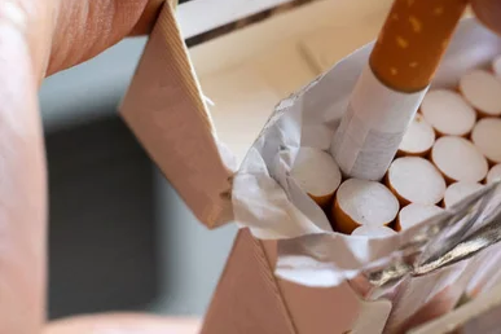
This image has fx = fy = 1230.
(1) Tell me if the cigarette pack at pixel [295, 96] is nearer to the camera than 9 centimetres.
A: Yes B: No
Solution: B: No
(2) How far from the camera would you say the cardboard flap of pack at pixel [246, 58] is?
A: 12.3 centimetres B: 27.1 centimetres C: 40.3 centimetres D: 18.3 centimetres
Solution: D: 18.3 centimetres
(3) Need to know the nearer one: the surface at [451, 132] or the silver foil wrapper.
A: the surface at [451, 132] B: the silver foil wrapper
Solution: B: the silver foil wrapper
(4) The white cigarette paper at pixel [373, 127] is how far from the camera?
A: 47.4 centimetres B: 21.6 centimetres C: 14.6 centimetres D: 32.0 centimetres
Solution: C: 14.6 centimetres
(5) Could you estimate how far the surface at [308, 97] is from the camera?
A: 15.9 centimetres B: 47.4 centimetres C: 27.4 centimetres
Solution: A: 15.9 centimetres
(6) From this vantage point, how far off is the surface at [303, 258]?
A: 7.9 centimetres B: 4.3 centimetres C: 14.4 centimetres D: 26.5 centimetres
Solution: C: 14.4 centimetres
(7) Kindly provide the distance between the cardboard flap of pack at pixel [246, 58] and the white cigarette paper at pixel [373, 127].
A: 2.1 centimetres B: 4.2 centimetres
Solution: B: 4.2 centimetres
